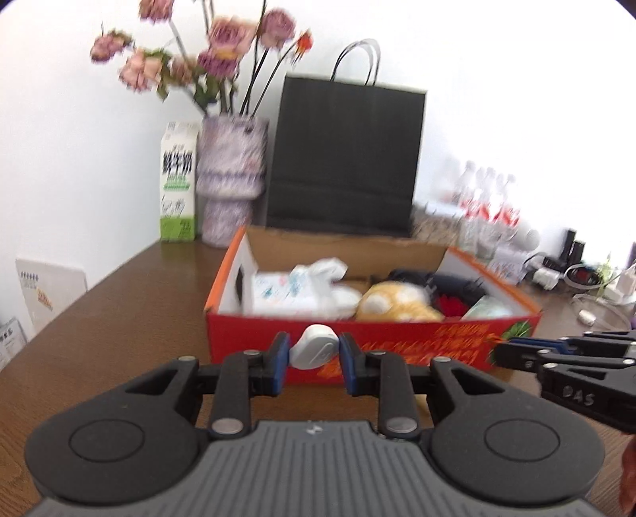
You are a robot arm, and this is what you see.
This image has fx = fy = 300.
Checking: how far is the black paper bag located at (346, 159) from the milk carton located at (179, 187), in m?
Best guess: 0.319 metres.
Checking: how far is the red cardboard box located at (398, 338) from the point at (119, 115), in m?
Best guess: 0.760 metres.
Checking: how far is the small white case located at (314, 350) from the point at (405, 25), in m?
Best guess: 0.697 metres.
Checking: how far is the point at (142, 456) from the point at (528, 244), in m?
Best guess: 0.778 metres.
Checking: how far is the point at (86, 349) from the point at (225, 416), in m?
Best guess: 0.272 metres.
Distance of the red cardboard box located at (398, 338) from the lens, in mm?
It's about 225 millimetres away.
